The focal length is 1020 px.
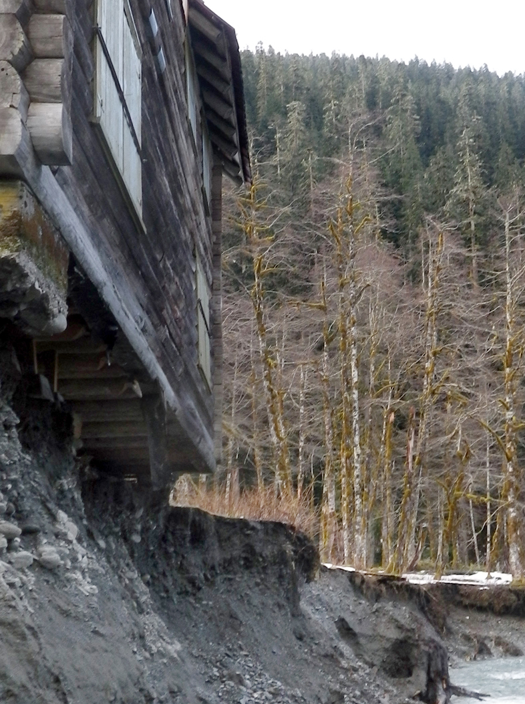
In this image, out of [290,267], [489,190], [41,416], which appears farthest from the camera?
[489,190]

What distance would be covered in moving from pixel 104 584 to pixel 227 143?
27.1 ft

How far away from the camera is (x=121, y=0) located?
691 centimetres

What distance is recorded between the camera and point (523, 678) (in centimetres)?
1764

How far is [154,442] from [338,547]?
1616 cm

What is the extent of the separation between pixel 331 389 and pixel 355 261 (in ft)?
17.5

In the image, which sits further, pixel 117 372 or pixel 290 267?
pixel 290 267

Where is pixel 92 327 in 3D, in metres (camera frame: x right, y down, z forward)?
(-1.02, -0.15, 6.30)

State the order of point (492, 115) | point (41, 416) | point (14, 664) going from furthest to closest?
1. point (492, 115)
2. point (41, 416)
3. point (14, 664)

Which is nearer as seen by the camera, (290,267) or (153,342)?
(153,342)

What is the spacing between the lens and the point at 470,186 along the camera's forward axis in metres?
46.1

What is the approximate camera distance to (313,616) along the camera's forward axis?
13.7m

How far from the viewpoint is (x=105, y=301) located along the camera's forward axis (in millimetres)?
6022

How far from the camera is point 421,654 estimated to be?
47.4 ft

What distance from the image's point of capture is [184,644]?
9779 millimetres

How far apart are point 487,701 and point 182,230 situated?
8673mm

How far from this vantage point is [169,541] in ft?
34.3

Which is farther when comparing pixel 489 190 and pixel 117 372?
pixel 489 190

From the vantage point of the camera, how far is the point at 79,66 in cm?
559

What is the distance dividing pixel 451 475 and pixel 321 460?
9.40 m

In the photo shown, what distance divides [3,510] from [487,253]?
31636 millimetres

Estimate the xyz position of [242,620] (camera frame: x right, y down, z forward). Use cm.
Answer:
(-22, 296, 1138)

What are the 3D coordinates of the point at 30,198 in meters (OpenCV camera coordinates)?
(-1.07, -0.71, 4.84)
